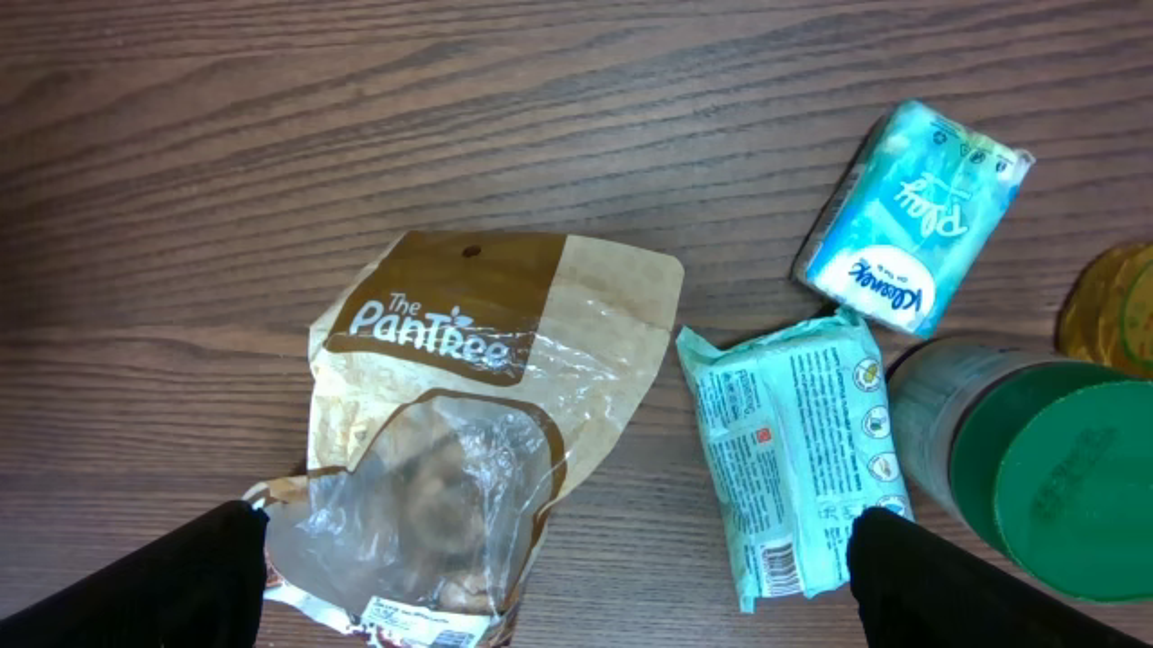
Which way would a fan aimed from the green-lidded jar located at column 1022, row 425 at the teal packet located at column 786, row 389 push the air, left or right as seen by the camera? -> Left
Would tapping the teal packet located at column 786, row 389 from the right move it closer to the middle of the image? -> Yes
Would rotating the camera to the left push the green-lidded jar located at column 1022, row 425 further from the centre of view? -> Yes
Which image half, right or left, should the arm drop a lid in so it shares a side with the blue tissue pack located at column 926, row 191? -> Right
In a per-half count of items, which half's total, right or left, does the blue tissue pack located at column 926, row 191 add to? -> Right
